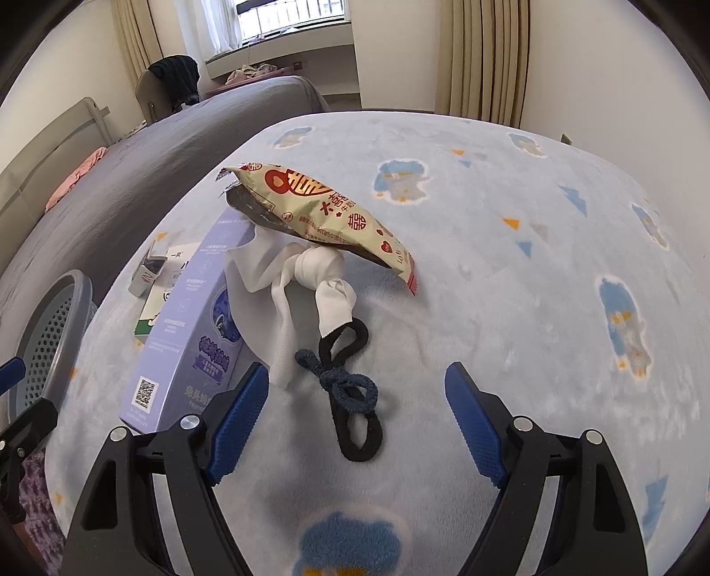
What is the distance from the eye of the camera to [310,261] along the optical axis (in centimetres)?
14.4

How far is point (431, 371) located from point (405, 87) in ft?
6.174

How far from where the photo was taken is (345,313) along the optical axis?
0.460 feet

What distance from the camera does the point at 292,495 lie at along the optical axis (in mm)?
102

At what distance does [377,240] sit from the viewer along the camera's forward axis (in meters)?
0.135

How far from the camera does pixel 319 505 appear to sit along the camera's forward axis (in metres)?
0.099

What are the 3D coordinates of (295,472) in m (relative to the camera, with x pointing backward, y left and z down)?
(-0.109, 0.029, 0.081)

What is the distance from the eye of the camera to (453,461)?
0.345 feet

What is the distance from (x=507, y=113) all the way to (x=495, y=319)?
1693mm

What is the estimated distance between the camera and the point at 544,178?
23.4 centimetres

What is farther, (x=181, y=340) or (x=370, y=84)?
(x=370, y=84)

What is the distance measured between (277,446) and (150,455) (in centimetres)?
6.9

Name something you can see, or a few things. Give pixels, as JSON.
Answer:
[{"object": "hair ties", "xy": [351, 390]}]

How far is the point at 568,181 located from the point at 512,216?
0.149 m

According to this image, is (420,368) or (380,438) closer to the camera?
(380,438)

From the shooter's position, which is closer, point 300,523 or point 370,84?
point 300,523

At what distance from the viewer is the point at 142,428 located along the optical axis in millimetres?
82

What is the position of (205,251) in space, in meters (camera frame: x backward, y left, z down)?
(-0.140, 0.089, -0.030)
